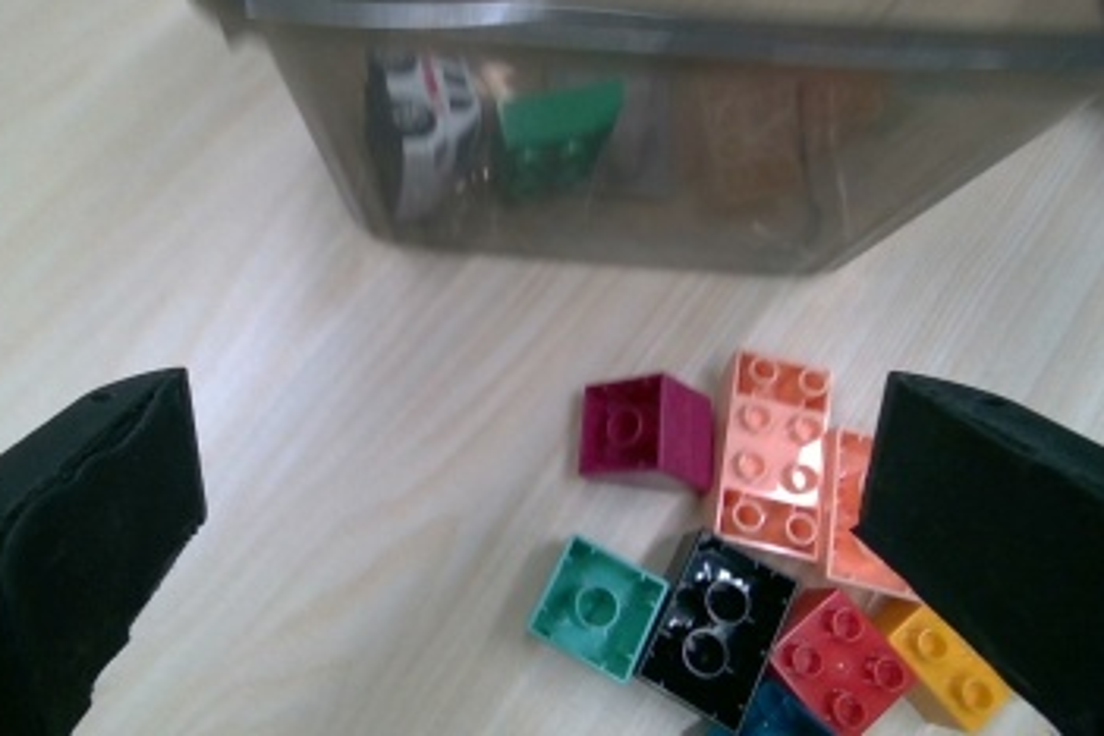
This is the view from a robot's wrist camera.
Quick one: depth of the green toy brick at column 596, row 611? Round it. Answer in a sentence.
Along the camera's viewing axis, the green toy brick at column 596, row 611 is 20 cm out.
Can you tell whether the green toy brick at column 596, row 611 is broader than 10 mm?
Yes.
